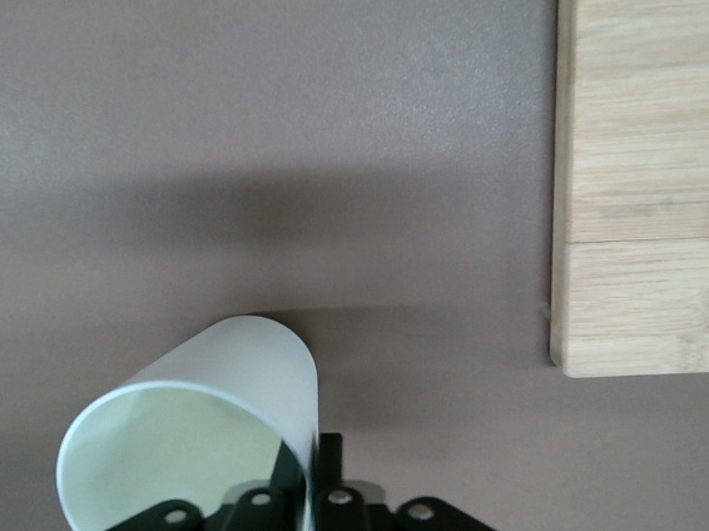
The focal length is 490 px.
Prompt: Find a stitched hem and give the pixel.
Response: no stitched hem visible

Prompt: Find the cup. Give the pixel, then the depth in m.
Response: (192, 431), 0.192 m

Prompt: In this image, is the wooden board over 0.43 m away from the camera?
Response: no

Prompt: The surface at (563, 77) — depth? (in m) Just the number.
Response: 0.173

